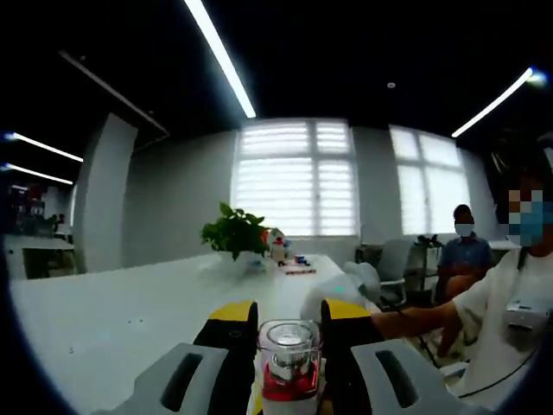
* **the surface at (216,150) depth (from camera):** 2.52 m
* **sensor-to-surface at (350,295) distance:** 0.16 m
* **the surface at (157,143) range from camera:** 2.65 m
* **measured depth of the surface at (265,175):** 2.46 m
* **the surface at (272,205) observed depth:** 2.42 m
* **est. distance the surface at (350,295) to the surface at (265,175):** 2.42 m
